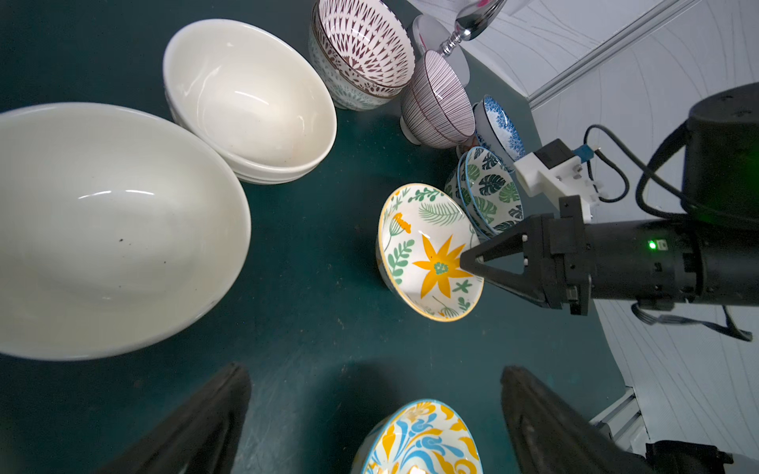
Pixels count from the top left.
the green leaf bowl at pixel (489, 193) depth along approach from the fingertips = 11.4 inches
L/R offset from the jaws to the yellow-blue floral bowl at pixel (423, 440) = Right: 1.6 inches
gripper line to the yellow-blue floral bowl at pixel (423, 440), vertical (wrist cam) = Down: 6.2 inches
the green leaf bowl at pixel (489, 193) left-right relation to gripper = Right
